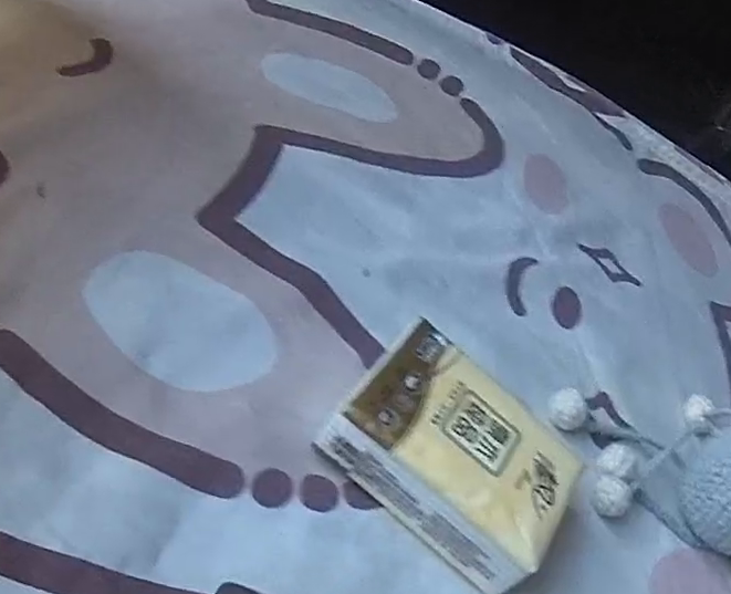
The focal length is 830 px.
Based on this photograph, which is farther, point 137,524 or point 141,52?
point 141,52

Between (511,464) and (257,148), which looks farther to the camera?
(257,148)

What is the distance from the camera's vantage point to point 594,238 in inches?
15.70

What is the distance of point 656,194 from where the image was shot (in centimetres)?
46.0

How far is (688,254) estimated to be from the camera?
443mm

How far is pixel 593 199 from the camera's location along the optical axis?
1.387ft

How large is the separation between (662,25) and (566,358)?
0.55 meters

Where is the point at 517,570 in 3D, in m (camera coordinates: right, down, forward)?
(0.045, 0.077, 0.228)

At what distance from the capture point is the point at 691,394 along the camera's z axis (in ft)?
1.19

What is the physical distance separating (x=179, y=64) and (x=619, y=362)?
225 mm

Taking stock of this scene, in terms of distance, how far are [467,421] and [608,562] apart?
8.2 cm

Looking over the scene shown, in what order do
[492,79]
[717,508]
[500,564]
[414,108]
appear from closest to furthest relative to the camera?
[500,564], [717,508], [414,108], [492,79]

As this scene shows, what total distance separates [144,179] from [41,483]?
12.7 cm

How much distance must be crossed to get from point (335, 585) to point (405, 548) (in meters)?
0.03

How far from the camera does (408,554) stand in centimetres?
23.7

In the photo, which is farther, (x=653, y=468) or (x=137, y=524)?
(x=653, y=468)

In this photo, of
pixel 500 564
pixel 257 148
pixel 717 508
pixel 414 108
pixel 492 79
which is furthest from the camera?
pixel 492 79

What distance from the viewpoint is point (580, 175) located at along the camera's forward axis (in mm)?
431

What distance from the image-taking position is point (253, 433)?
0.24 m

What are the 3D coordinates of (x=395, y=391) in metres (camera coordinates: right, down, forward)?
(0.009, 0.027, 0.241)

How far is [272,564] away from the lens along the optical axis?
0.22 m

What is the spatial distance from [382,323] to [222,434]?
0.08 metres

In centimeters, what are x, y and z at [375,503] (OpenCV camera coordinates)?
(0.3, 6.2, 24.3)
